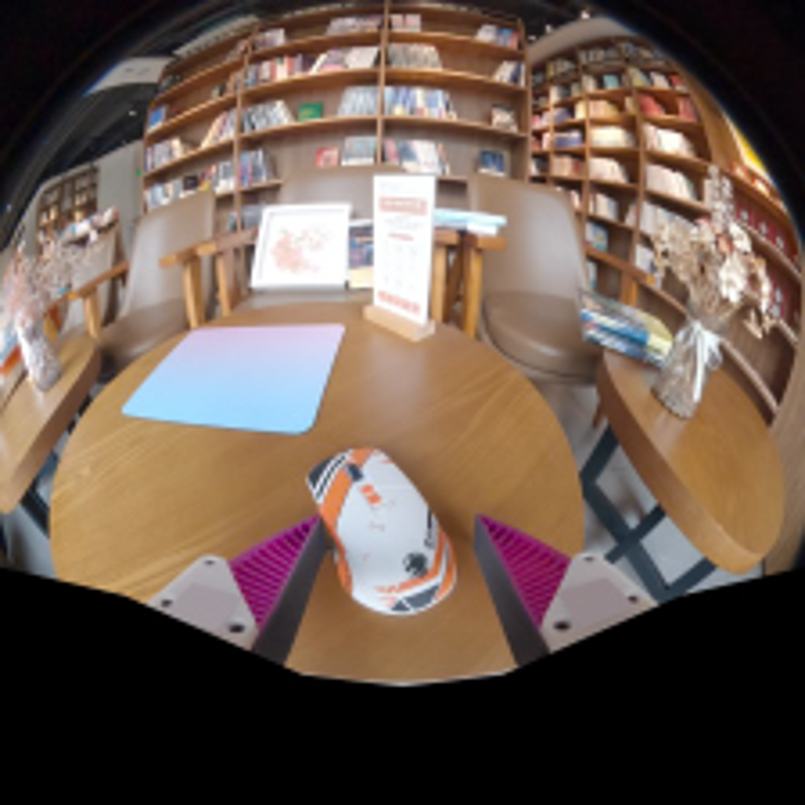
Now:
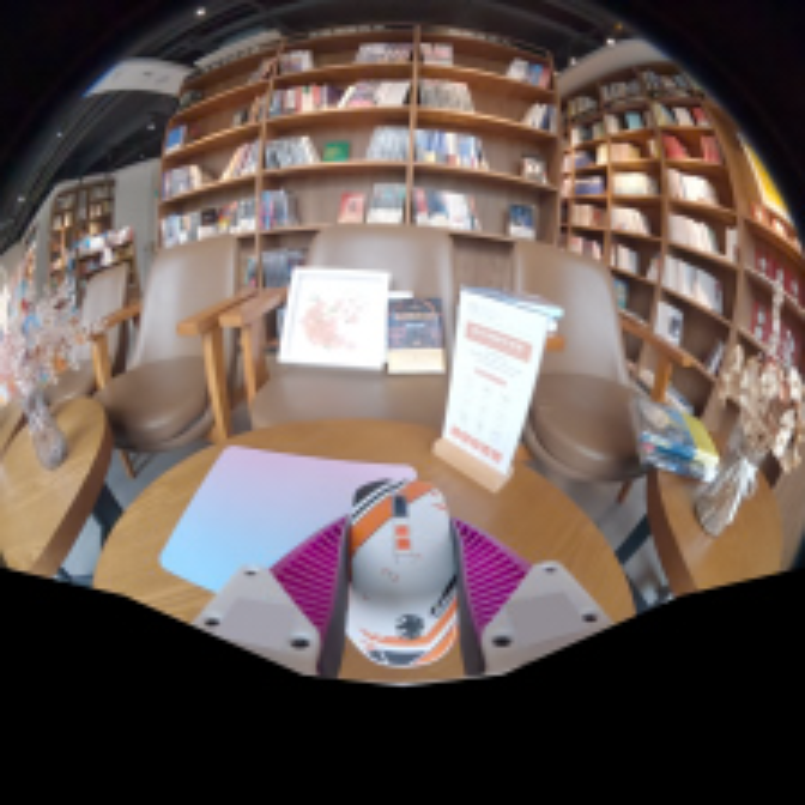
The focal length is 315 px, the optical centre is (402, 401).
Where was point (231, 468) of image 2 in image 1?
[196, 345]
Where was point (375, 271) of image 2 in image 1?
[337, 203]
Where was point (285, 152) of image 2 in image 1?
[261, 117]
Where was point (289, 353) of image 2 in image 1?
[260, 279]
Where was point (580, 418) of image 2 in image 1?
[534, 322]
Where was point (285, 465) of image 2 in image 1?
[237, 334]
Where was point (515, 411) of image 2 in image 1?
[421, 260]
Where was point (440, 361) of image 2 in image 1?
hidden
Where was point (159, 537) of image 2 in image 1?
[127, 397]
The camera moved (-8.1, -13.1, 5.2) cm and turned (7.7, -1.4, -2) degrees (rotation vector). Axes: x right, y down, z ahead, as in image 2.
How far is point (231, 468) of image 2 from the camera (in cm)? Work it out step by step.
Same point in image 1: (196, 345)
Lens distortion: too large to triangulate
Depth ≈ 35.5 cm
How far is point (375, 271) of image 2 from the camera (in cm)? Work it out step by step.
Same point in image 1: (337, 203)
Lens distortion: too large to triangulate
Depth ≈ 88.4 cm
